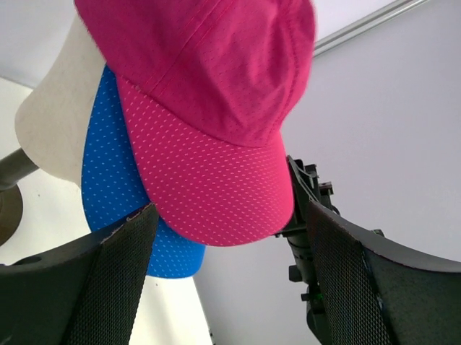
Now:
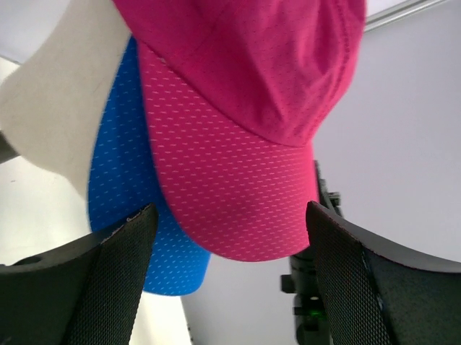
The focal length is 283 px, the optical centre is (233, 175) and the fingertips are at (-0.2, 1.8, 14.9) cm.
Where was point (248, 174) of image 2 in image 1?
[218, 174]
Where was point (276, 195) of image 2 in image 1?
[245, 189]
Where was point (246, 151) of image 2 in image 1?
[215, 155]
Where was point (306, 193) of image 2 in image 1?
[274, 185]
